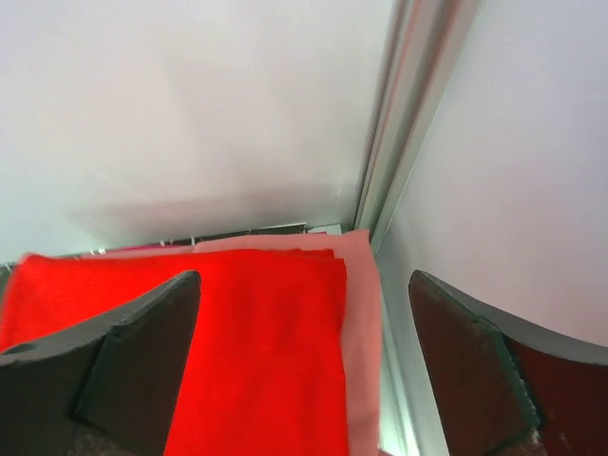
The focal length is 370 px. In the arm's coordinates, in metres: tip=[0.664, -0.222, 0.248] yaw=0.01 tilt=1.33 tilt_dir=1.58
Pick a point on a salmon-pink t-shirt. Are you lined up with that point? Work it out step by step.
Salmon-pink t-shirt: pixel (363, 342)
Where the gripper would land if lowered straight down: (306, 329)
Gap right in the picture ≈ 0.041 m
Gap up in the picture ≈ -0.001 m
Picture right, in the arm's axes = (cos(yaw), sin(yaw)) = (cos(0.01), sin(0.01)) = (1.000, 0.010)
Picture up, in the arm's axes = (-sin(yaw), cos(yaw)) = (-0.010, 1.000)
Move = gap right * picture right + gap up * picture up = 0.041 * (1.000, 0.010) + (-0.001) * (-0.010, 1.000) = (0.041, -0.001) m
Goal = tip + move = (0.664, -0.222) + (0.041, -0.001) = (0.705, -0.223) m
Distance to move = sqrt(0.041^2 + (-0.001)^2) = 0.041 m
Lined up (within 0.02 m)? 0.041 >= 0.02, so no
